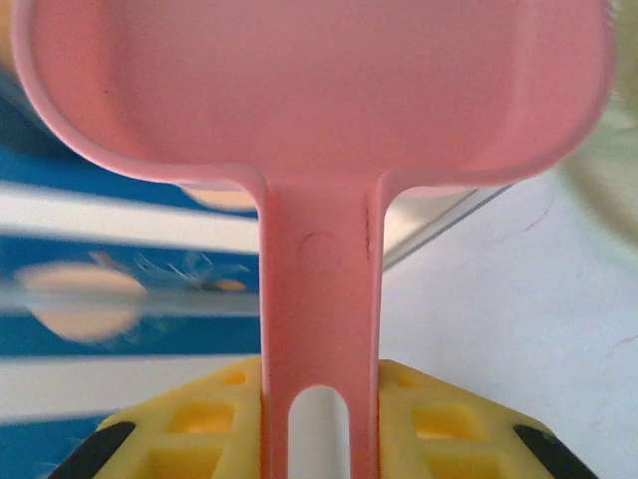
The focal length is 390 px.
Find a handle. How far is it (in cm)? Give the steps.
Position in the image: (322, 239)
Edge pixels: (262, 331), (378, 331)
Apparent size = 378 - 262 = 116 px
Actual size ≈ 2.3 cm
Distance = focal length * actual size / apparent size = 390 * 2.3 / 116 = 7.7 cm
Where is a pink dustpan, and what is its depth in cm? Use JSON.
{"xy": [329, 107], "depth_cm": 12.1}
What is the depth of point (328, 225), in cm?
8.1
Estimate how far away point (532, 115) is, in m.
0.108
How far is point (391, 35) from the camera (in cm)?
12.1
